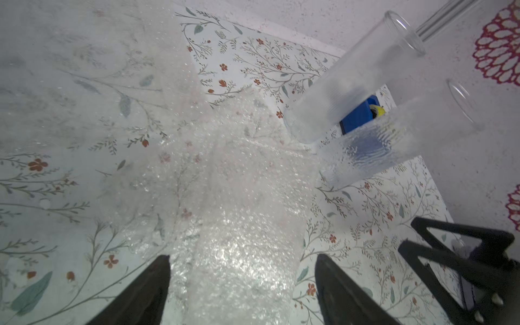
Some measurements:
[INFO] the wrap located at column 239, row 224 depth along approach from the jaw tips: 12.3 centimetres
[INFO] fingertip-to-wrap located at column 239, row 224 lateral offset: left 1.3 centimetres
